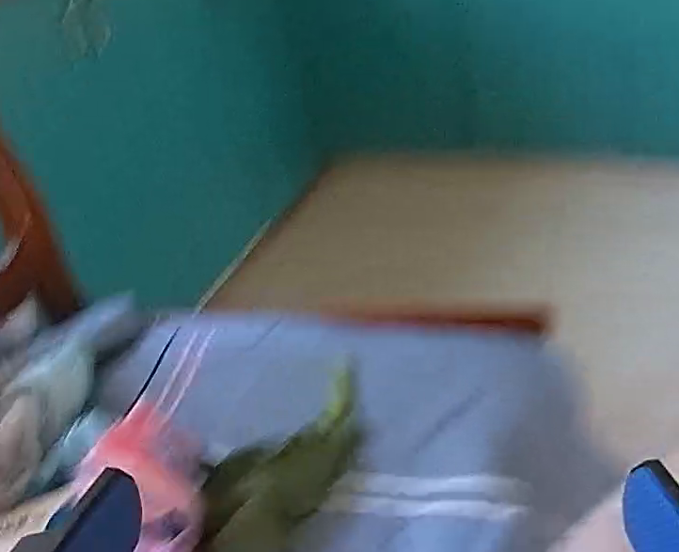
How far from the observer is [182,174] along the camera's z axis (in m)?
1.144

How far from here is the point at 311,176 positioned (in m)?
1.644

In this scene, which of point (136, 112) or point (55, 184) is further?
point (136, 112)

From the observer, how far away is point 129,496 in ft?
0.333

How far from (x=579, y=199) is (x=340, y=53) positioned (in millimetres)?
742

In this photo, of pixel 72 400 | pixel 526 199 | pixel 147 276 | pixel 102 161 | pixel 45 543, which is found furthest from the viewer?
pixel 526 199

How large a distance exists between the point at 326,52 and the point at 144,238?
0.778m

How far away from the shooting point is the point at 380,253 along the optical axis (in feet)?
4.369

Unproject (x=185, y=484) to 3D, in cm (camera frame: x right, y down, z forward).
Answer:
(-7.4, 9.7, 25.4)

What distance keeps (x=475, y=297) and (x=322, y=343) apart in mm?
803

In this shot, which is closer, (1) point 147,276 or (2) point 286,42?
(1) point 147,276

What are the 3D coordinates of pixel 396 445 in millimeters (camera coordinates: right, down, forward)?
(29, 89, 295)

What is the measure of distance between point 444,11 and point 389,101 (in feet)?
0.980

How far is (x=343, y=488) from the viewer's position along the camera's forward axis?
284 millimetres

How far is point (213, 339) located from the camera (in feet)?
1.348

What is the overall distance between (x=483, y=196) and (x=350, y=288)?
18.57 inches

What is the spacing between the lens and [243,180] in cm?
134.4

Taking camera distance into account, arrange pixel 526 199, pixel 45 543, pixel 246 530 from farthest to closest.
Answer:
pixel 526 199, pixel 246 530, pixel 45 543

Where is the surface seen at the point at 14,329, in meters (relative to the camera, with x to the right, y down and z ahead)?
(-0.259, 0.039, 0.407)

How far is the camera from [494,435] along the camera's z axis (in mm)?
278

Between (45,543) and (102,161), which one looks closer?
(45,543)

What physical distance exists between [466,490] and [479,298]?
0.895m

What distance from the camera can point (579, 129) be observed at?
1.375 meters
